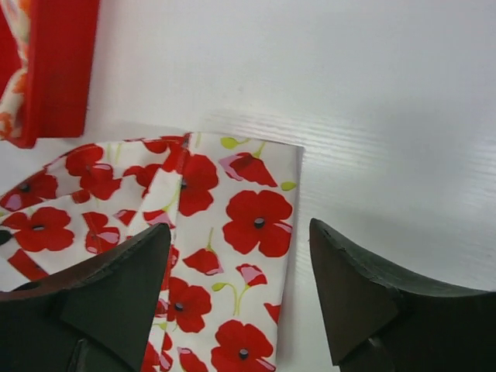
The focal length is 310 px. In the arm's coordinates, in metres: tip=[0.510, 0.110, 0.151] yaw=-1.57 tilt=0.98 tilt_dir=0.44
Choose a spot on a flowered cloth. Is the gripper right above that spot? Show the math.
Flowered cloth: at (222, 191)
Spot straight below the gripper: (320, 208)
Error right in the picture ≈ -0.072 m
Error up in the picture ≈ 0.014 m
Picture right, in the arm's axes = (cos(yaw), sin(yaw)) = (cos(-1.57), sin(-1.57)) = (0.001, -1.000)
Picture up, in the arm's axes = (-sin(yaw), cos(yaw)) = (1.000, 0.001)
Move = error right × picture right + error up × picture up = -0.072 × (0.001, -1.000) + 0.014 × (1.000, 0.001) = (0.014, 0.072) m
Goal = tip + move = (0.510, 0.110) + (0.014, 0.072) = (0.524, 0.182) m
Length of the move = √(0.014² + 0.072²) = 0.073 m
Lined up (within 0.02 m)? 0.073 ≥ 0.02, so no
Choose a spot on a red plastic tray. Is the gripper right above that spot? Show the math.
Red plastic tray: at (52, 112)
Spot straight below the gripper: (320, 208)
Error right in the picture ≈ -0.323 m
Error up in the picture ≈ 0.110 m
Picture right, in the arm's axes = (cos(yaw), sin(yaw)) = (cos(-1.57), sin(-1.57)) = (0.001, -1.000)
Picture up, in the arm's axes = (-sin(yaw), cos(yaw)) = (1.000, 0.001)
Move = error right × picture right + error up × picture up = -0.323 × (0.001, -1.000) + 0.110 × (1.000, 0.001) = (0.110, 0.323) m
Goal = tip + move = (0.510, 0.110) + (0.110, 0.323) = (0.620, 0.433) m
Length of the move = √(0.110² + 0.323²) = 0.341 m
Lined up (within 0.02 m)? 0.341 ≥ 0.02, so no
